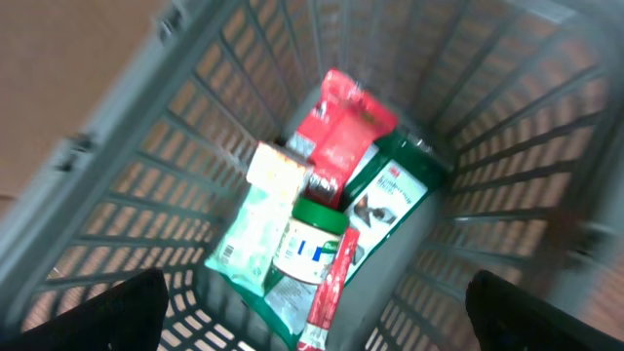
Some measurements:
The camera sees the spot at pixel <537, 187> at a depth of 227 millimetres.
The camera sees the spot at pixel <322, 300> at a depth of 382 millimetres.
The camera sees the spot at pixel <152, 163> at a depth of 250 millimetres.
The camera sees the spot at pixel <267, 102> at a depth of 359 millimetres.
The camera sees the spot at pixel <95, 200> at a depth of 219 millimetres.
The camera sees the spot at pixel <216, 53> at a depth of 251 millimetres.
From where the picture was taken, the spot at pixel <562, 190> is about 201 millimetres away.
The real-world distance between the spot at pixel <537, 187> and the spot at pixel <95, 200> is approximately 315 millimetres.
